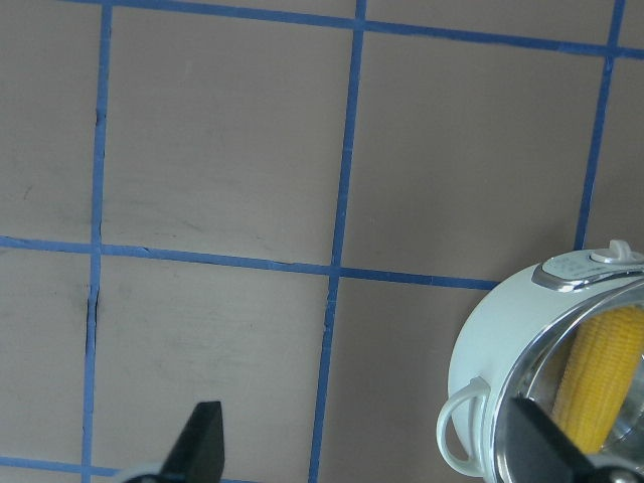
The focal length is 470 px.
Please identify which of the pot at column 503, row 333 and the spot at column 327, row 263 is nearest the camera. pot at column 503, row 333
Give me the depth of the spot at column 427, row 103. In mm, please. 453
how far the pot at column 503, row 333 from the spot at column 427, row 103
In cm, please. 22.7
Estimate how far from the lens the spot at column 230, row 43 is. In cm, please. 44.7
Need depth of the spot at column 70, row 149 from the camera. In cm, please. 45.7
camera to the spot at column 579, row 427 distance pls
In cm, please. 39.8
